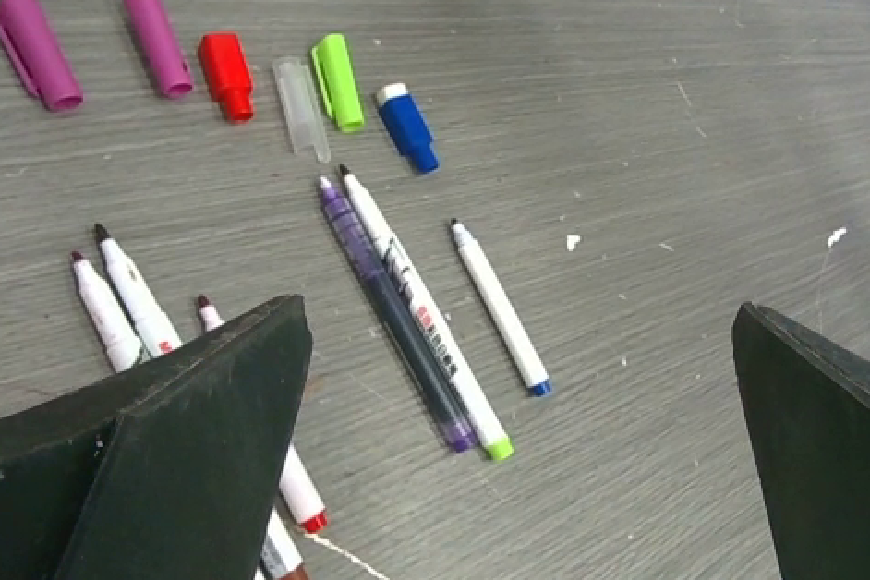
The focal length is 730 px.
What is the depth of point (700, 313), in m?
0.389
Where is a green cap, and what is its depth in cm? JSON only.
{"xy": [331, 54], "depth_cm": 30.2}
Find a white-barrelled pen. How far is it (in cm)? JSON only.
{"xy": [126, 350], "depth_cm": 22.2}
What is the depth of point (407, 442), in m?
0.272
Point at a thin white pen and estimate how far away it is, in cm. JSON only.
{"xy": [470, 250], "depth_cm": 31.1}
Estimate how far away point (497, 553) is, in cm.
27.6
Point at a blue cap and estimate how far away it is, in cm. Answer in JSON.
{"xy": [401, 115], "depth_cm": 31.0}
